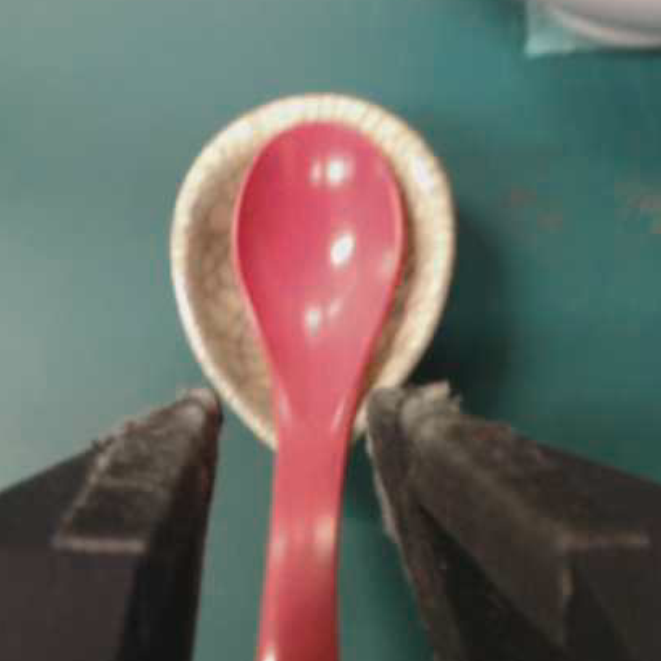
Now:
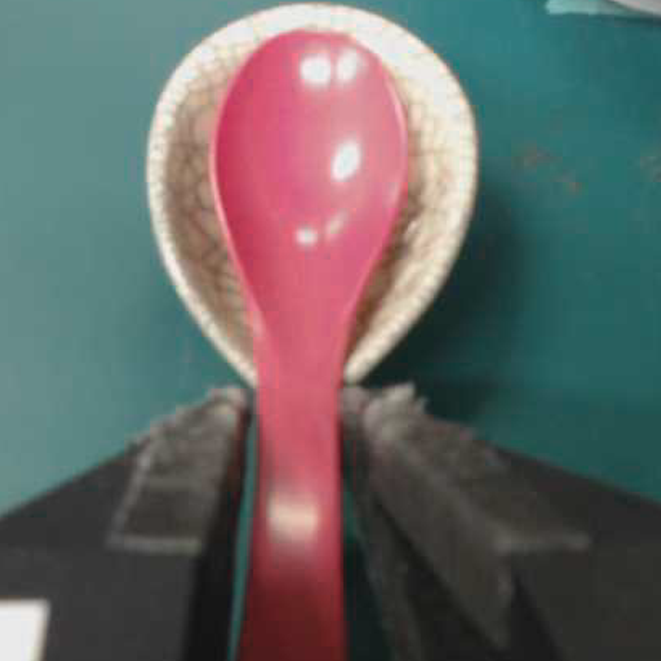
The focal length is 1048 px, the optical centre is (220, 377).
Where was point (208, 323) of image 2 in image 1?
[232, 396]
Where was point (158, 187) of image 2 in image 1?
[182, 280]
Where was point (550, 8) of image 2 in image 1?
[529, 51]
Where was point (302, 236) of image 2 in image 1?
[309, 313]
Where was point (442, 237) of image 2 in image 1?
[426, 301]
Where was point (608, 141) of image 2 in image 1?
[587, 176]
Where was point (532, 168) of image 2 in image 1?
[518, 210]
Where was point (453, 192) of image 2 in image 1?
[434, 259]
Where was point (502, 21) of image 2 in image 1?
[486, 69]
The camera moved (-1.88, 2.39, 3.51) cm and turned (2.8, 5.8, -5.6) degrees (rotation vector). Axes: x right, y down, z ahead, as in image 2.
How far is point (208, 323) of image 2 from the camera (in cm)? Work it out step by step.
Same point in image 1: (232, 396)
Lens distortion: small
Without the rotation = (232, 396) rotated by (-2.8, -5.8, 5.6) degrees = (121, 443)
Shift in y = 443 − 323 = 120 px
Pixels from centre = 443 − 377 = 66 px
Depth = (focal length × move down − pixels from centre × move ahead) / shift = (1048 × 2.39 − 66 × 3.51) / 120 = (2504.72 − 231.66) / 120 = 2273.06 / 120 = 18.9 cm
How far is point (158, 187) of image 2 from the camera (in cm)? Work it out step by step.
Same point in image 1: (182, 280)
Lens distortion: small
Without the rotation = (182, 280) rotated by (-2.8, -5.8, 5.6) degrees = (83, 322)
Shift in y = 322 − 187 = 135 px
Pixels from centre = 322 − 377 = -55 px
Depth = (focal length × move down − pixels from centre × move ahead) / shift = (1048 × 2.39 − (-55) × 3.51) / 135 = (2504.72 − (-193.05)) / 135 = 2697.77 / 135 = 20.0 cm
